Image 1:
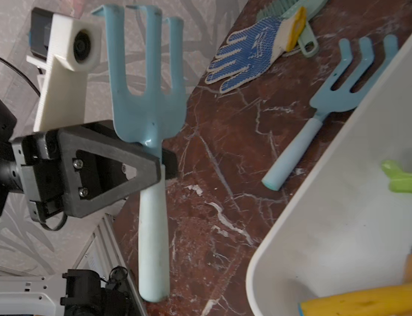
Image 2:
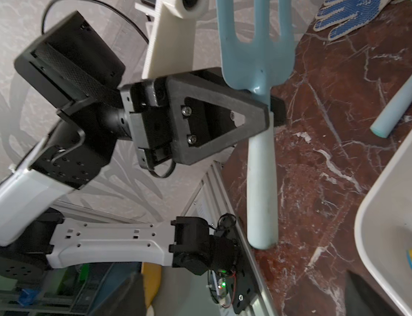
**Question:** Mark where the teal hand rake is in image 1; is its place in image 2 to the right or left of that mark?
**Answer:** right

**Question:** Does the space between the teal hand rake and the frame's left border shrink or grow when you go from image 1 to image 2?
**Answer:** grow

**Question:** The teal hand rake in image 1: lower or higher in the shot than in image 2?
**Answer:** lower

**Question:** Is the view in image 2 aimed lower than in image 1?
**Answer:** yes

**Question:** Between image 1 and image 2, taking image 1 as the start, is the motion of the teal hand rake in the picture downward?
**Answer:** no

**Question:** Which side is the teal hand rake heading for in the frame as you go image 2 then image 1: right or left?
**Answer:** left

